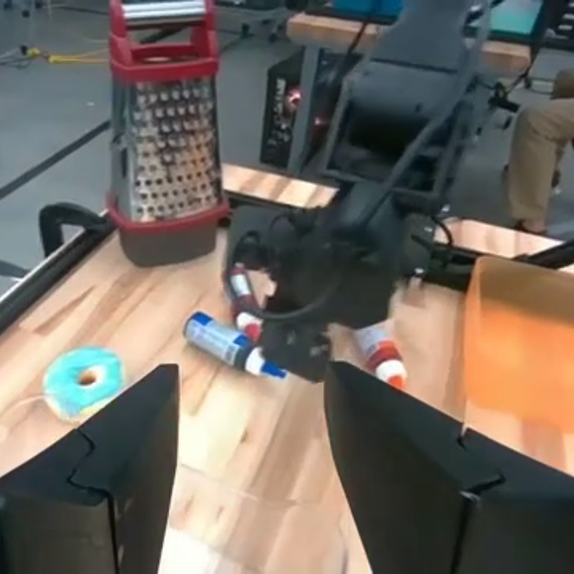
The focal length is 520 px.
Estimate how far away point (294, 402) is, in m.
0.532
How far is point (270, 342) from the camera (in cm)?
39.1
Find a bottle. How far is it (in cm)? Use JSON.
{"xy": [212, 337], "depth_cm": 56.0}
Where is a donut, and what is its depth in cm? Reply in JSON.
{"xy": [85, 372], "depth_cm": 51.7}
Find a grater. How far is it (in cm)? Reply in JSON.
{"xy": [166, 196], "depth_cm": 64.1}
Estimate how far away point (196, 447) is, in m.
0.488
